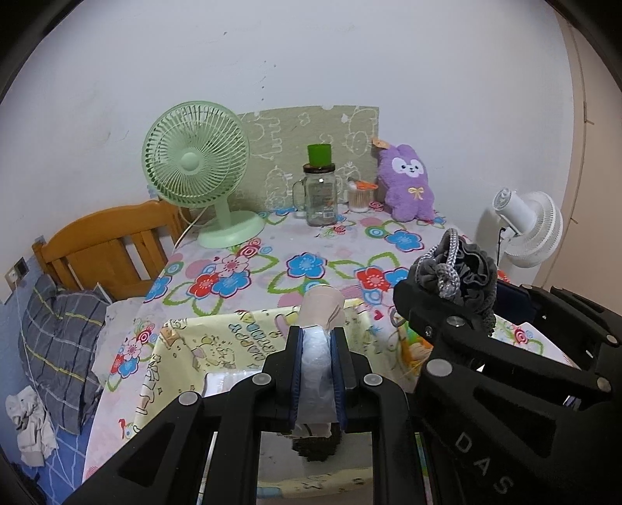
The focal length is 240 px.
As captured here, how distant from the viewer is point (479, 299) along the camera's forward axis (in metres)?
0.086

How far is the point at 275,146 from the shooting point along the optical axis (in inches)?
22.07

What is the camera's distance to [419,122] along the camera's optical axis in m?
0.539

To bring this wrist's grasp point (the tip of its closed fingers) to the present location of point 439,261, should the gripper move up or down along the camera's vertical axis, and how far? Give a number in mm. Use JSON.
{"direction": "up", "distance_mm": 39}

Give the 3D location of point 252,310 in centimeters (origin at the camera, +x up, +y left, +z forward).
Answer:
(-5.8, 9.2, 34.9)

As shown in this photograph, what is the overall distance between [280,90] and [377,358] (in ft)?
2.023

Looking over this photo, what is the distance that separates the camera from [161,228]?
0.636 m

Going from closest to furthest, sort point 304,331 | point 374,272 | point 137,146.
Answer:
point 304,331 → point 374,272 → point 137,146

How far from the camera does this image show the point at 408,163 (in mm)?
535

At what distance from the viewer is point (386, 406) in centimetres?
6.1

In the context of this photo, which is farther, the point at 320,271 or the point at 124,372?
the point at 320,271

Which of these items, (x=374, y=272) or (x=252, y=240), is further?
(x=252, y=240)

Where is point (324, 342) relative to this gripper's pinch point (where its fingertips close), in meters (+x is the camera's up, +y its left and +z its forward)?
(0.001, -0.006, -0.018)

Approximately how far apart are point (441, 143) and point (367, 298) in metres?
0.573

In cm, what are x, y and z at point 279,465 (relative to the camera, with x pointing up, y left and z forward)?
(-18.1, 3.2, 16.8)

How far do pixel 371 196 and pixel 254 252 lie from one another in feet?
1.277

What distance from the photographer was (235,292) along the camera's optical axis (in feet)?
1.258

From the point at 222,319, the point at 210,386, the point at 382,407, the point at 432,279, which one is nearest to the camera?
the point at 382,407

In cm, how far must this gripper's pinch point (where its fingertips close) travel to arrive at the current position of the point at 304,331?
1.1

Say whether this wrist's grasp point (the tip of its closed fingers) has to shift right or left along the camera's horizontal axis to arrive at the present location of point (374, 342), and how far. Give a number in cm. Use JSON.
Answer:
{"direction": "right", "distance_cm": 4.8}

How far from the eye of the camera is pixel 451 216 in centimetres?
72.6

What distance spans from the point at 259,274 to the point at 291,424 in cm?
36.8

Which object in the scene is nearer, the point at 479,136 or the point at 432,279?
the point at 432,279

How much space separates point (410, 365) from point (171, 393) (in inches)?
9.85

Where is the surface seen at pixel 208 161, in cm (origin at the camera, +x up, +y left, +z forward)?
(19.5, 18.5, 36.0)

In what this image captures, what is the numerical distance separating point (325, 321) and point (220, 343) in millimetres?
141

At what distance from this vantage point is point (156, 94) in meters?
0.405
